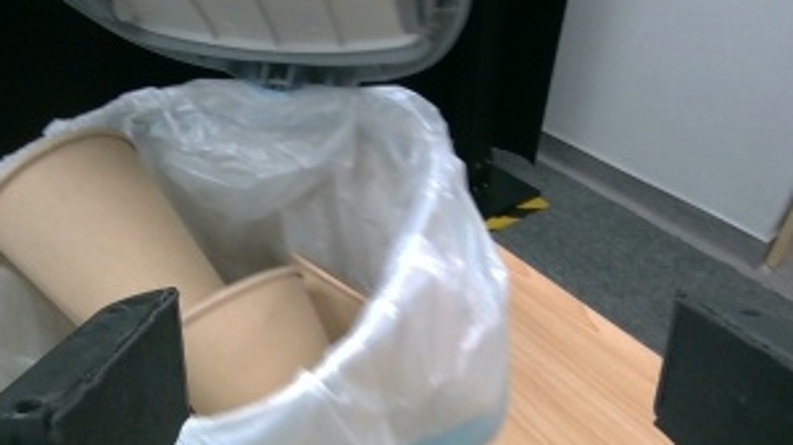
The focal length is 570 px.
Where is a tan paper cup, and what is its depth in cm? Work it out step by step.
Pixel: (77, 219)
Opposite edges: (34, 280), (162, 196)
Size in pixels = sqrt((162 - 34)**2 + (280 - 196)**2) = 153 px
Physical size ~ 5.8 cm
Depth = focal length * physical size / size in pixels = 570 * 5.8 / 153 = 21.6 cm
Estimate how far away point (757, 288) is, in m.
1.358
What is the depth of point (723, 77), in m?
1.307
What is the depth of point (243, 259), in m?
0.320
